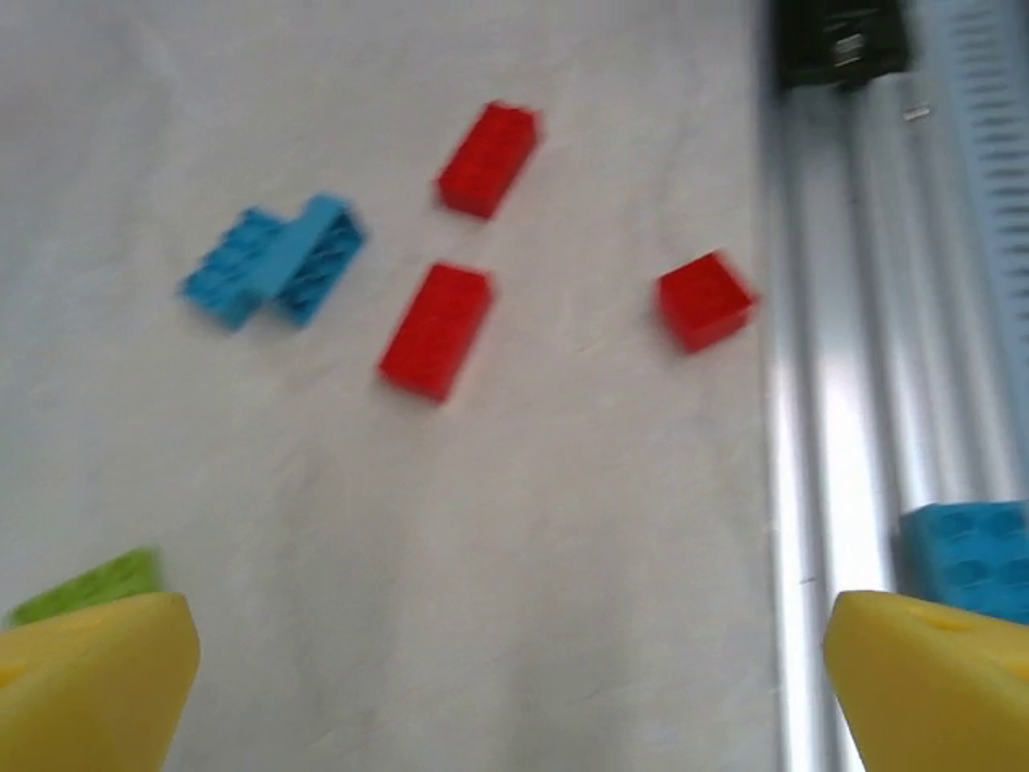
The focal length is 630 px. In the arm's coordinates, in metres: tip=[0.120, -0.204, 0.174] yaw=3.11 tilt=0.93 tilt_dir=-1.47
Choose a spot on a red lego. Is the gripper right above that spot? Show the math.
Red lego: pixel (494, 151)
Where the gripper would land: (588, 671)
Error right in the image ≈ -0.031 m
Error up in the image ≈ 0.246 m
Image right, in the arm's axes = (cos(yaw), sin(yaw)) = (cos(3.11), sin(3.11)) = (-1.000, 0.032)
Image up, in the arm's axes = (-sin(yaw), cos(yaw)) = (-0.032, -1.000)
Move = error right × image right + error up × image up = -0.031 × (-1.000, 0.032) + 0.246 × (-0.032, -1.000) = (0.023, -0.247) m
New position = tip + move = (0.120, -0.204) + (0.023, -0.247) = (0.143, -0.451) m
Length of the move = √(0.023² + (-0.247)²) = 0.248 m
Lined up (within 0.02 m)? 0.248 ≥ 0.02, so no
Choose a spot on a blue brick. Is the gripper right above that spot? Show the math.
Blue brick: pixel (216, 285)
Where the gripper would land: (588, 671)
Error right in the image ≈ -0.175 m
Error up in the image ≈ 0.181 m
Image right, in the arm's axes = (cos(yaw), sin(yaw)) = (cos(3.11), sin(3.11)) = (-1.000, 0.032)
Image up, in the arm's axes = (-sin(yaw), cos(yaw)) = (-0.032, -1.000)
Move = error right × image right + error up × image up = -0.175 × (-1.000, 0.032) + 0.181 × (-0.032, -1.000) = (0.169, -0.187) m
New position = tip + move = (0.120, -0.204) + (0.169, -0.187) = (0.289, -0.391) m
Length of the move = √(0.169² + (-0.187)²) = 0.252 m
Lined up (within 0.02 m)? 0.252 ≥ 0.02, so no
